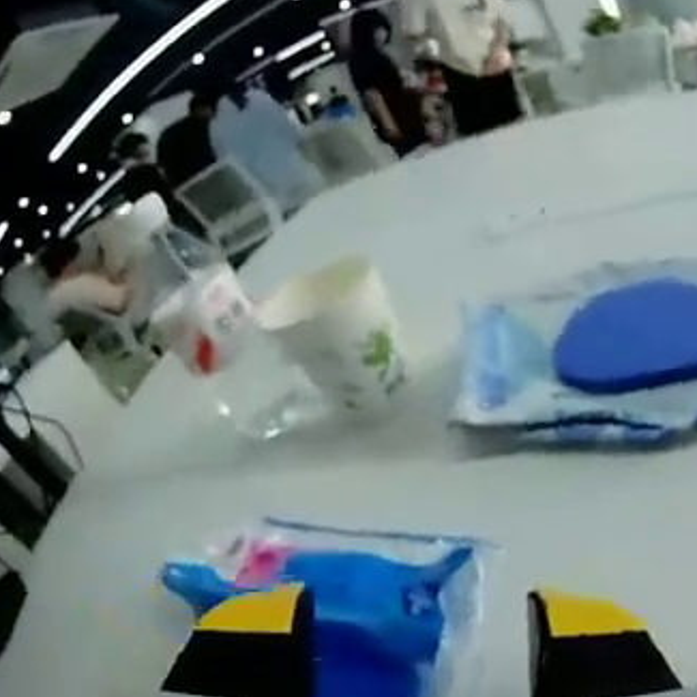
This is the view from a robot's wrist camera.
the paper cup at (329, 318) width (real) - 2 in
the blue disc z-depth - 8 in
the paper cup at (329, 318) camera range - 9 in
